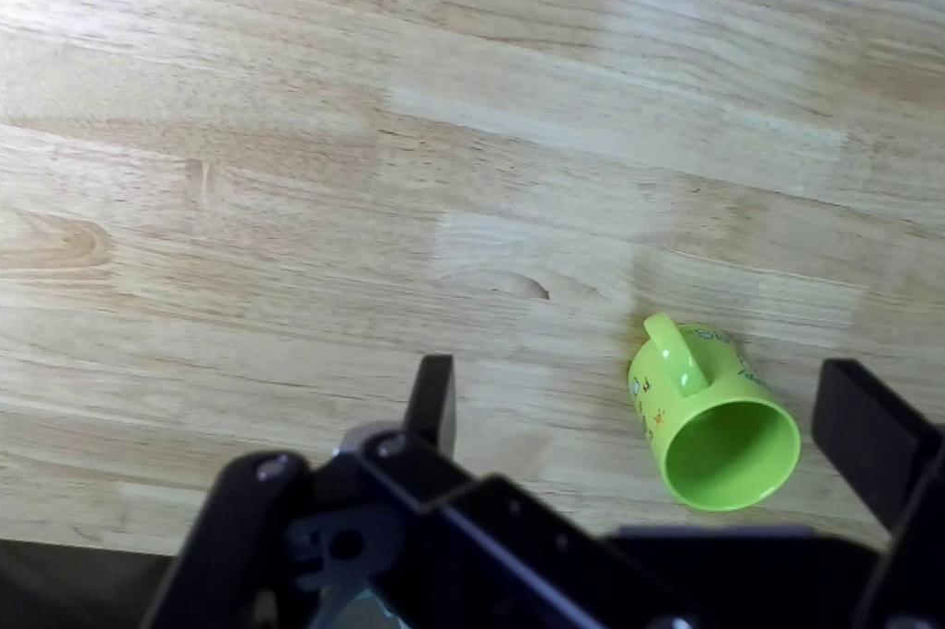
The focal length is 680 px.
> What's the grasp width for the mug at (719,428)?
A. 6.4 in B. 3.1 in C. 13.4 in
B.
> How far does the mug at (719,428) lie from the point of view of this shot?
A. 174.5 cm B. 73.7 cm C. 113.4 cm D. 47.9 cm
D.
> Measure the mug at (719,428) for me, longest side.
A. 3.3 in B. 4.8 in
B.
